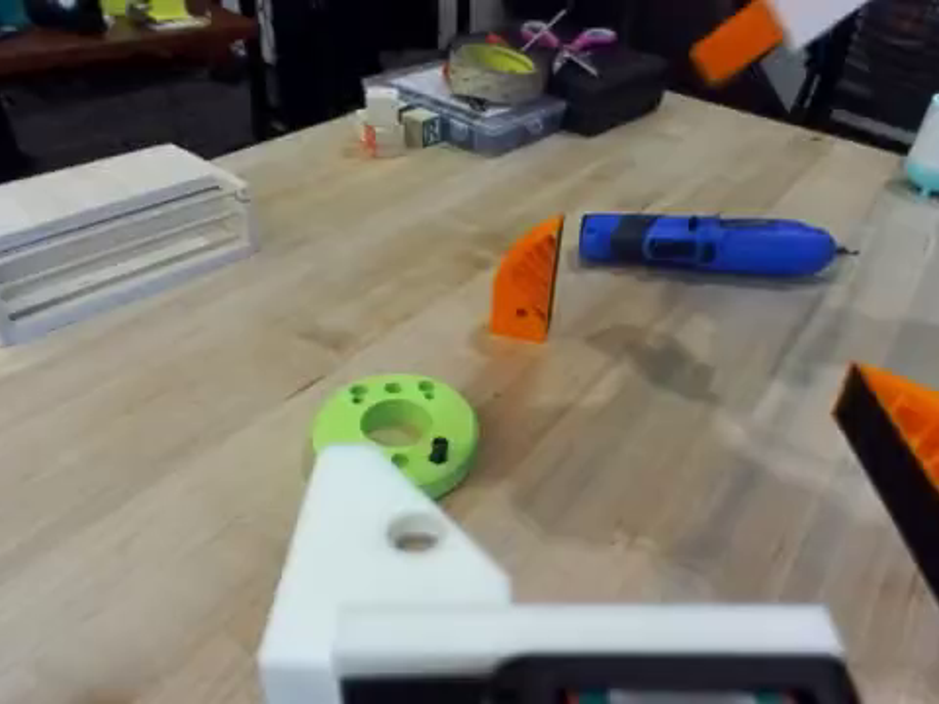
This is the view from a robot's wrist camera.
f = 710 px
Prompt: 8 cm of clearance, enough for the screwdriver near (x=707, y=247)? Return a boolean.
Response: true

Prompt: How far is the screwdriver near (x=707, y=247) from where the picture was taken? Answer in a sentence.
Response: It's roughly 55.1 cm from the lens.

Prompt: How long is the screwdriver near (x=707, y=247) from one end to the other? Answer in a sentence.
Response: I'd guess 21.9 cm.

